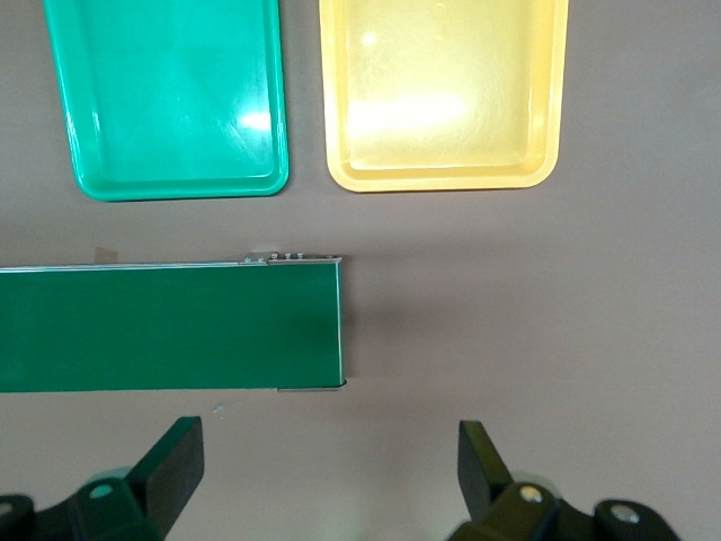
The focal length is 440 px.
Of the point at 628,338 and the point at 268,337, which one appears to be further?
the point at 628,338

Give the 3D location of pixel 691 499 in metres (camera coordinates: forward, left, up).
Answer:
(0.634, -0.480, -0.333)

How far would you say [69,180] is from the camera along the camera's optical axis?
53.4 cm

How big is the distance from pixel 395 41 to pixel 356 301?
314 mm

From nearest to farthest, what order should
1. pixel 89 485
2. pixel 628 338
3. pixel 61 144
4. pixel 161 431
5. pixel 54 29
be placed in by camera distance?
pixel 89 485, pixel 54 29, pixel 61 144, pixel 628 338, pixel 161 431

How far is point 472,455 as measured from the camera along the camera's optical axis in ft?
0.421

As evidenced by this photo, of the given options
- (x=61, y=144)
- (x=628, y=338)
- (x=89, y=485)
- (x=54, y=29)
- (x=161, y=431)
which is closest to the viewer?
(x=89, y=485)

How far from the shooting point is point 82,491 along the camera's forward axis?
0.104 m

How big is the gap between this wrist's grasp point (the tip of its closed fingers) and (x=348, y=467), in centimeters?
51.1

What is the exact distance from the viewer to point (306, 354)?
510 mm

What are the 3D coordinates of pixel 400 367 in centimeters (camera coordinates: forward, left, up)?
(58.8, -5.0, -12.9)

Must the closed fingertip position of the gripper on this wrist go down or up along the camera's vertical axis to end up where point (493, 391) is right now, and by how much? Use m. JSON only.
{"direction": "down", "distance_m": 0.103}

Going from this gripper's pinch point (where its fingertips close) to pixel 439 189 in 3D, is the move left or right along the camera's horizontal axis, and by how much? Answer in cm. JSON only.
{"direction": "right", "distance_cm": 10.1}

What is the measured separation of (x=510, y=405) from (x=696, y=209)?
342 mm

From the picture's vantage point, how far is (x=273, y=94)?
502 mm

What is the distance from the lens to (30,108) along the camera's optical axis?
515mm

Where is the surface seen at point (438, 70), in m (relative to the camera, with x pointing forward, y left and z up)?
(0.501, -0.087, 0.234)

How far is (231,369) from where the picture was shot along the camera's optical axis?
512 millimetres

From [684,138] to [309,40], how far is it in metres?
0.460

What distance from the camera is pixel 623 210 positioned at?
1.764ft

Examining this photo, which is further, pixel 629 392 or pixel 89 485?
pixel 629 392

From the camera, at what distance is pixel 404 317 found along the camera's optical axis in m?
0.572

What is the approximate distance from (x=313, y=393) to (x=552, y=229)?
38.0cm

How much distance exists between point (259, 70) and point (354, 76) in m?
0.110

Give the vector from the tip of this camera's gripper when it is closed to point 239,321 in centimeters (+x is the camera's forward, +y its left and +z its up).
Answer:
(33.7, 13.2, 0.3)

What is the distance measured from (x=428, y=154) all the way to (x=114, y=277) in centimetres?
39.0
